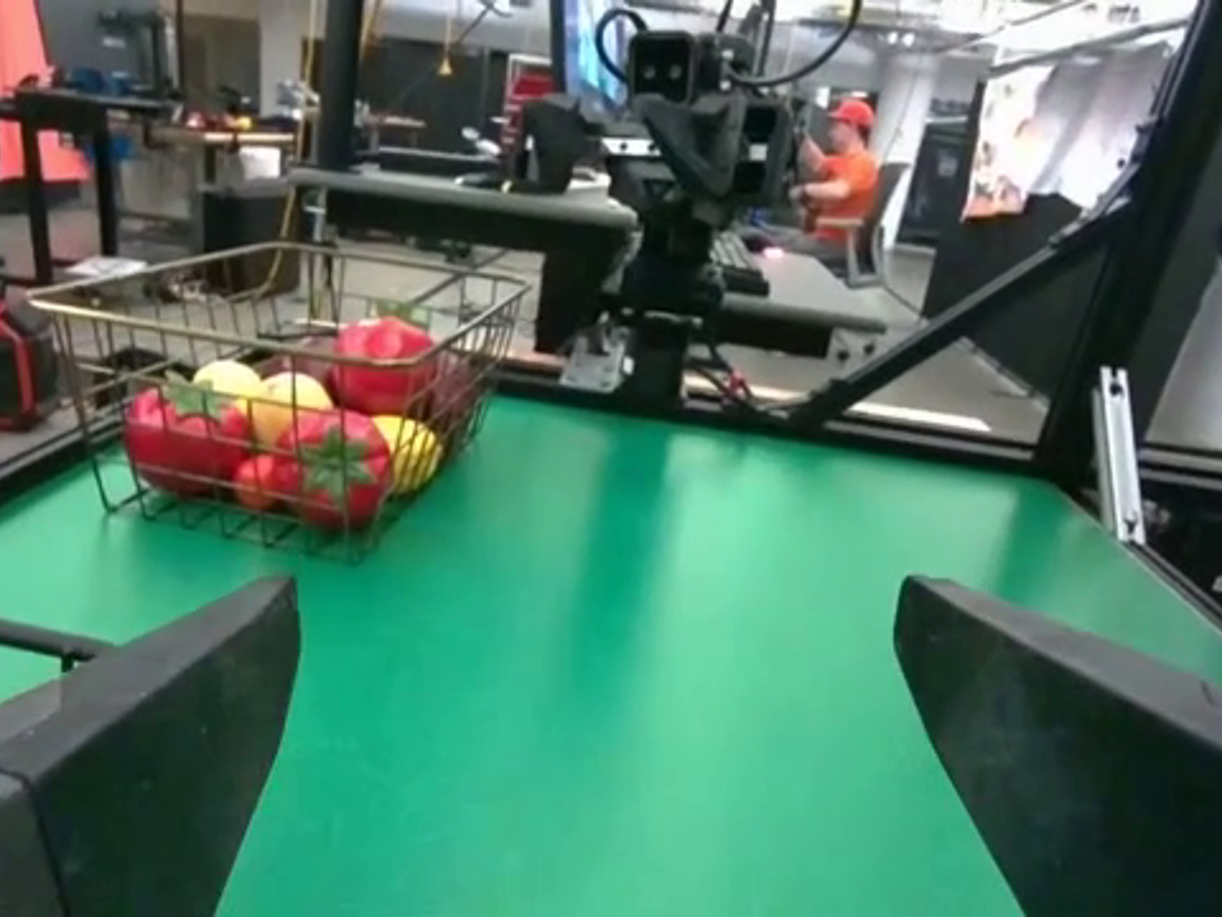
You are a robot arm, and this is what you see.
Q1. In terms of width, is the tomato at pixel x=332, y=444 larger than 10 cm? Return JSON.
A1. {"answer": false}

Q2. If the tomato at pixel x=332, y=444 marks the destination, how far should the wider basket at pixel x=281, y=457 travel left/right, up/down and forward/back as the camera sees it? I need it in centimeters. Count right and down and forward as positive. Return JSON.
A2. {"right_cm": 3, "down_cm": -1, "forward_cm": -1}

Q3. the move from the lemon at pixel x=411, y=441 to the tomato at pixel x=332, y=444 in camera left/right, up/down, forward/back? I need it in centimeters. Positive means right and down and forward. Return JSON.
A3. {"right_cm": -3, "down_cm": 0, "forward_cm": -6}

